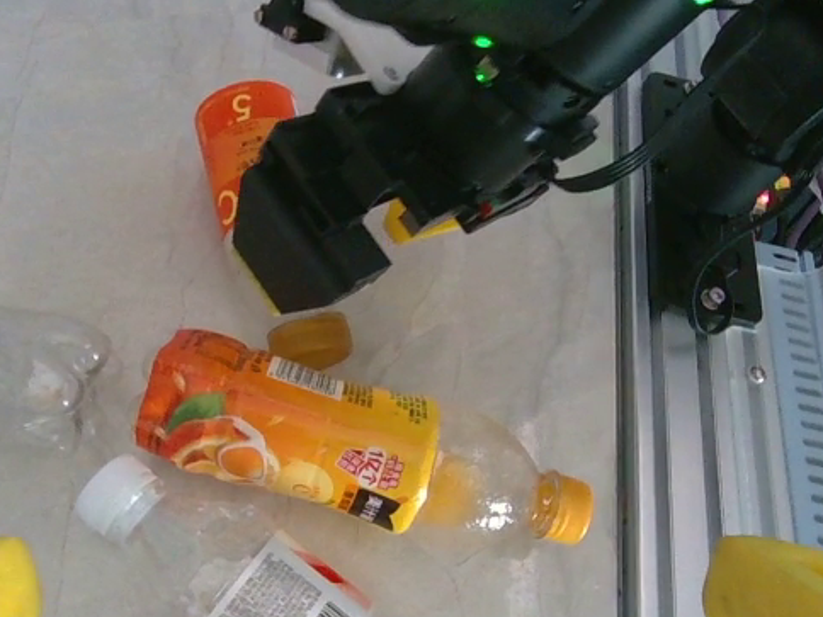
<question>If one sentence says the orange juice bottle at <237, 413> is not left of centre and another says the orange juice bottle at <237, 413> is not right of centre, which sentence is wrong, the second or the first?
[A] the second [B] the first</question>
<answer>[B] the first</answer>
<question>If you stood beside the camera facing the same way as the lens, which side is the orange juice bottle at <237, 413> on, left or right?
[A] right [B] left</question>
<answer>[B] left</answer>
